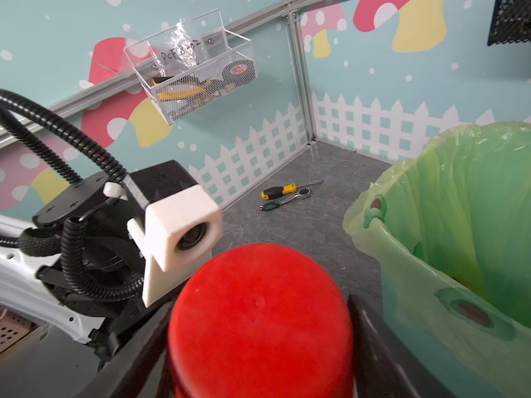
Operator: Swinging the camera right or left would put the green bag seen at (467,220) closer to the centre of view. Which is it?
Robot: right
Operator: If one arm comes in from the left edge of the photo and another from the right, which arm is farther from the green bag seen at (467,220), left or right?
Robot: left
